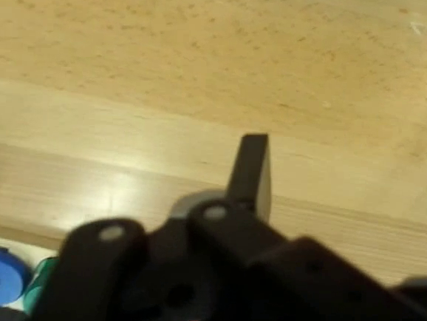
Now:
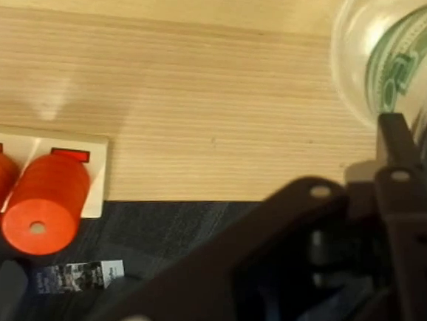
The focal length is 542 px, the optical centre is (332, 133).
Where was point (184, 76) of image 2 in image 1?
[366, 255]
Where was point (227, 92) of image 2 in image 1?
[398, 271]
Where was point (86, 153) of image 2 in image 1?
hidden
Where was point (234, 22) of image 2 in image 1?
[419, 218]
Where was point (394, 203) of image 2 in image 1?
on the gripper
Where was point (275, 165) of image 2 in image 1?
out of view
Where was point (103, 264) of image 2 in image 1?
hidden
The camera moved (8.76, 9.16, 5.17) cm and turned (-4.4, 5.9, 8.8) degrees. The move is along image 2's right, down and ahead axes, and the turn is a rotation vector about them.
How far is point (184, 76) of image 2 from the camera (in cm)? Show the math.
Match in image 1: (366, 255)
Lens distortion: small
Without the rotation = (366, 255) rotated by (4.4, -5.9, -8.8) degrees = (325, 210)
Shift in x = 325 − 184 = 141 px
Pixels from centre = 325 − 332 = -7 px
Depth = (focal length × move right − pixels from centre × move ahead) ÷ shift = (542 × 8.76 − (-7) × 5.17) ÷ 141 = (4747.92 − (-36.19)) ÷ 141 = 4784.11 ÷ 141 = 33.9 cm
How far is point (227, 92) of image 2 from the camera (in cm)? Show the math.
Match in image 1: (398, 271)
Lens distortion: small
Without the rotation = (398, 271) rotated by (4.4, -5.9, -8.8) degrees = (358, 219)
Shift in x = 358 − 227 = 131 px
Pixels from centre = 358 − 332 = 26 px
Depth = (focal length × move right − pixels from centre × move ahead) ÷ shift = (542 × 8.76 − 26 × 5.17) ÷ 131 = (4747.92 − 134.42) ÷ 131 = 4613.5 ÷ 131 = 35.2 cm
